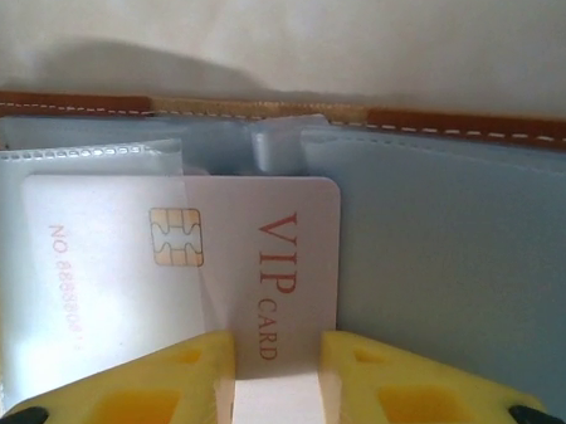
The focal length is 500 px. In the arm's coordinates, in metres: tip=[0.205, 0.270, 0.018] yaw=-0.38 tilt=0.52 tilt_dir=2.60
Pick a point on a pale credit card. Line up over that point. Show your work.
Pale credit card: at (276, 238)
Where the gripper would land: (279, 354)
Gap right in the image ≈ -0.001 m
Gap up in the image ≈ 0.026 m
Image right, in the arm's axes = (cos(yaw), sin(yaw)) = (cos(-0.38), sin(-0.38)) = (0.929, -0.371)
Image up, in the arm's axes = (-sin(yaw), cos(yaw)) = (0.371, 0.929)
Move = gap right × image right + gap up × image up = -0.001 × (0.929, -0.371) + 0.026 × (0.371, 0.929) = (0.009, 0.025) m
New position = tip + move = (0.205, 0.270) + (0.009, 0.025) = (0.214, 0.295) m
Length of the move = √(0.009² + 0.025²) = 0.027 m
Lined up already (within 0.02 m)? 0.027 ≥ 0.02, so no
